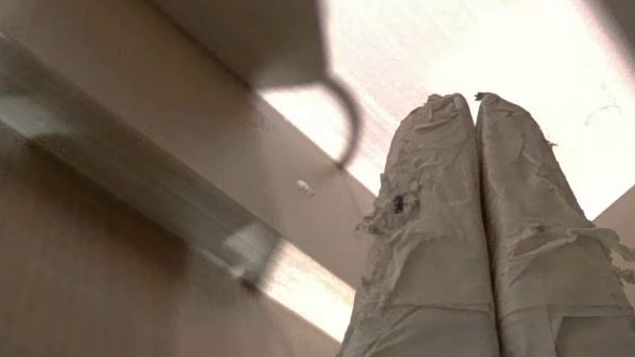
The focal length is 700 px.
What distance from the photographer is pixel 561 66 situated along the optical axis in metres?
0.332

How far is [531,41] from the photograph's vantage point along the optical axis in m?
0.322

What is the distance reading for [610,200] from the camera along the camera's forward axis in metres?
0.383

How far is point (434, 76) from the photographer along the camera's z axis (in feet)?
1.089

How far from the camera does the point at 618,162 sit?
36.8cm
